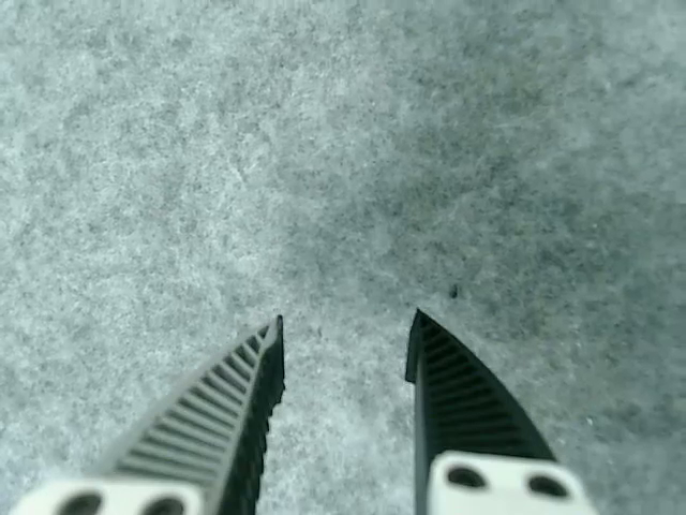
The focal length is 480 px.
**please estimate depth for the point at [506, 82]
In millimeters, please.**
134 millimeters

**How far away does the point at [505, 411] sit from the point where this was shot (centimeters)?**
8.9 centimeters

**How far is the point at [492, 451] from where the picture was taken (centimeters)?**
8.1 centimeters

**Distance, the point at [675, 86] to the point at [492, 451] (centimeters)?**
10.9 centimeters

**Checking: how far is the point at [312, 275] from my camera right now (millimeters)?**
147 millimeters

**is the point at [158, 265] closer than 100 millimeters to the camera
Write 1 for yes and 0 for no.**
0

